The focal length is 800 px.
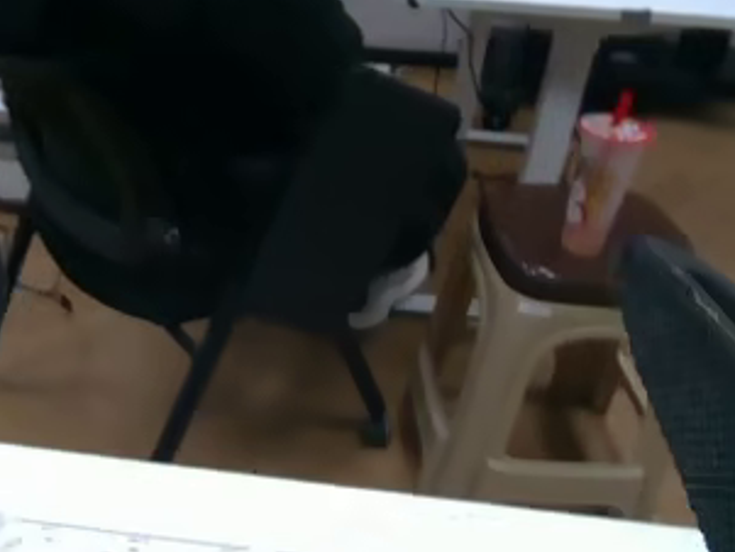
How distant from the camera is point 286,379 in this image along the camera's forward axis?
1576 millimetres

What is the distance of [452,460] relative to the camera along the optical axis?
4.067ft

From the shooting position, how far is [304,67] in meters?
0.83

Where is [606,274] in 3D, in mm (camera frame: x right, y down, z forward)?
(317, -1, 1125)

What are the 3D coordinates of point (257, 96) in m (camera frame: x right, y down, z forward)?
(-0.119, -0.192, 0.843)

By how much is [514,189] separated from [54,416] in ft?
2.94

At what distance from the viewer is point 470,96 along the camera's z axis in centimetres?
265.5

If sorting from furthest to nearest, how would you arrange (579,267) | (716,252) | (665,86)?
(665,86) → (716,252) → (579,267)

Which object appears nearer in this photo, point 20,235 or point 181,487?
point 181,487

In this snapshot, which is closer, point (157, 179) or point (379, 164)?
point (157, 179)

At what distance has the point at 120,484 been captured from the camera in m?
0.41

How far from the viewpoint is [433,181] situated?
112.1 centimetres

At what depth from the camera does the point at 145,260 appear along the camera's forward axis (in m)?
0.93

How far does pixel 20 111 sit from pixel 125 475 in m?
0.91

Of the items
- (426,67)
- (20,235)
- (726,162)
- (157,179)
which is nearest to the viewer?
(157,179)

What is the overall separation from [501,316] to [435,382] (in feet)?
0.97

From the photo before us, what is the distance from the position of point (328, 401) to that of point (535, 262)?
0.57 metres

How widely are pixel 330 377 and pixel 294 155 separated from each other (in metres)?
0.78

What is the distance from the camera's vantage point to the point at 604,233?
114.1 centimetres

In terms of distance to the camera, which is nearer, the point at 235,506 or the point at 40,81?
the point at 235,506

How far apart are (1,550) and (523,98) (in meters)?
2.55

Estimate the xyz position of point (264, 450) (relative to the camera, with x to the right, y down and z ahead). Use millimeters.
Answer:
(-186, 315, 1413)

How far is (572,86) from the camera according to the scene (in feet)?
4.86
